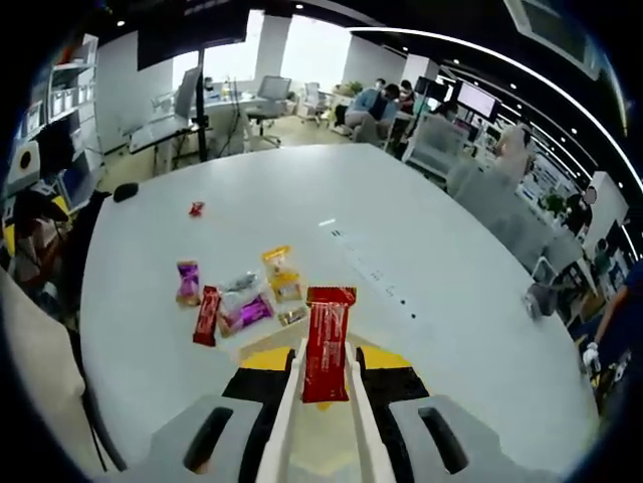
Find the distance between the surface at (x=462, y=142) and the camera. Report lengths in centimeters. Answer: The depth is 137.4 cm.
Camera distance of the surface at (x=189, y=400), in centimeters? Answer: I'd say 18.3 cm.
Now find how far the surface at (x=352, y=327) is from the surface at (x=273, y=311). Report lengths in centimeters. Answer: Estimated: 12.3 cm.
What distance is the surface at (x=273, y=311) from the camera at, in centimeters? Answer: It's 30.4 cm away.
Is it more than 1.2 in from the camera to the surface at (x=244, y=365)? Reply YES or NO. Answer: YES
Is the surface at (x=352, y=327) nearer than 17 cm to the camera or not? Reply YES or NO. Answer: NO
